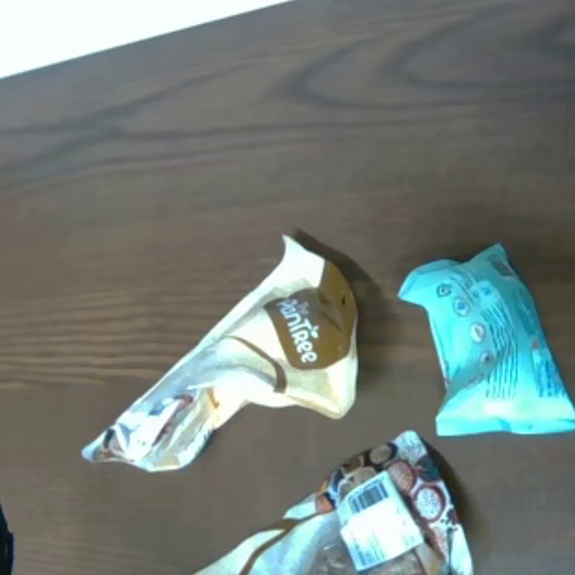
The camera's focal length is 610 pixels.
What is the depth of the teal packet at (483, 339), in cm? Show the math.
Physical span ≈ 10.3 cm
Edge pixels: (462, 263), (510, 432)
Apparent span = √((510 − 462)² + (432 − 263)²) = 176 px
Depth = focal length × physical span ÷ apparent span = 610 × 10.3 ÷ 176 = 35.7 cm
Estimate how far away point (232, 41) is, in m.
0.55
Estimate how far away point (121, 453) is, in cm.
38.4
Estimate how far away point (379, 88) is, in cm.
47.8
